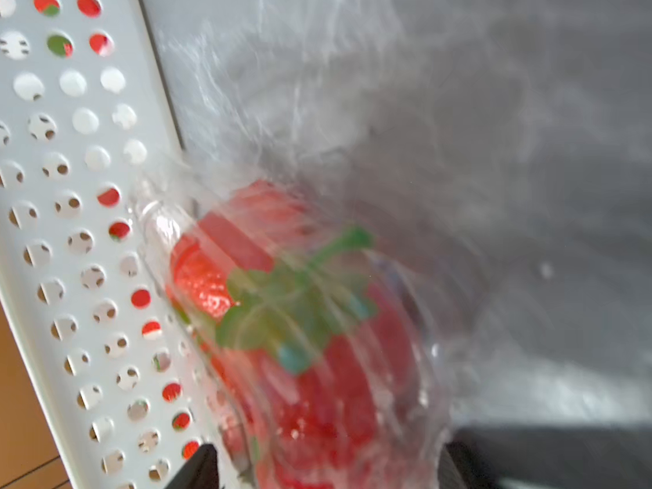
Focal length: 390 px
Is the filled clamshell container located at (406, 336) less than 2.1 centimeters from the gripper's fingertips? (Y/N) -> N.
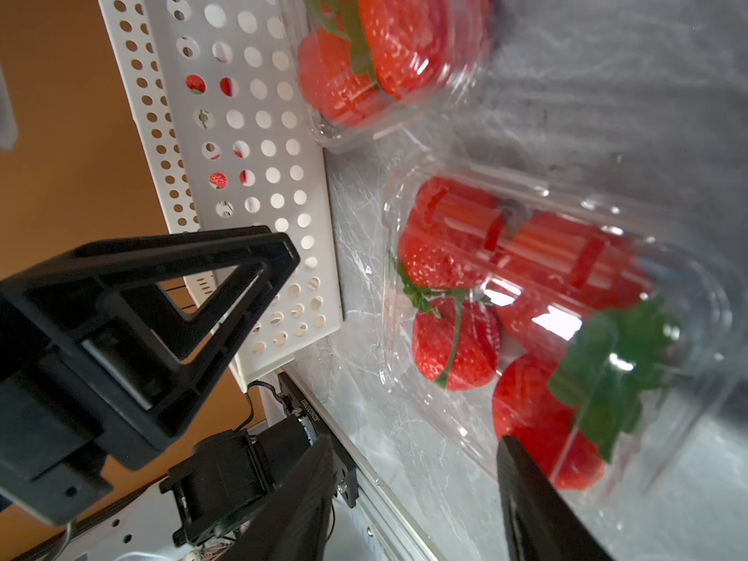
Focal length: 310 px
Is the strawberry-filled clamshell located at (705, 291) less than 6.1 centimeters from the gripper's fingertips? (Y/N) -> N.
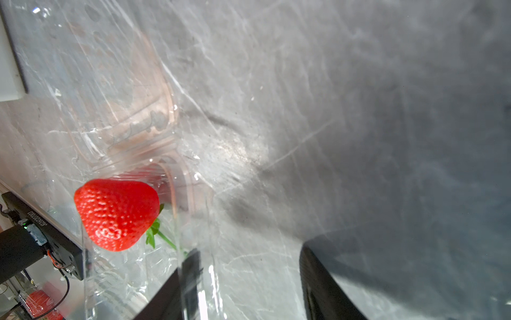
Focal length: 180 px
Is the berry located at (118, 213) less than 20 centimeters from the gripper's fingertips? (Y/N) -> Y.
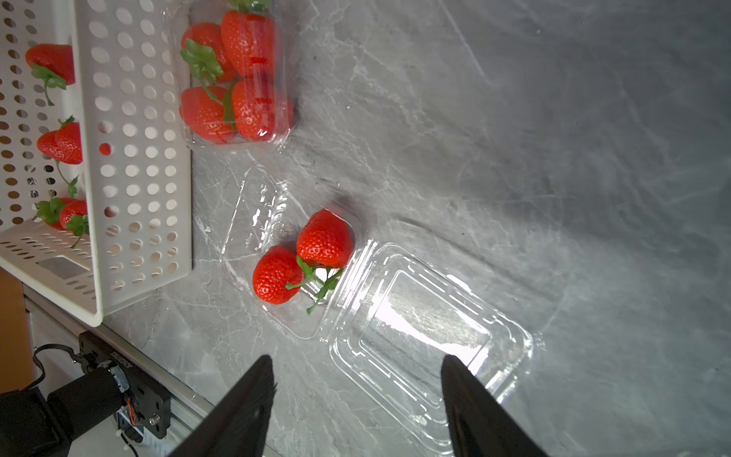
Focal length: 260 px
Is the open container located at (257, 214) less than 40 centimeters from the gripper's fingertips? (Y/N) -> Y.
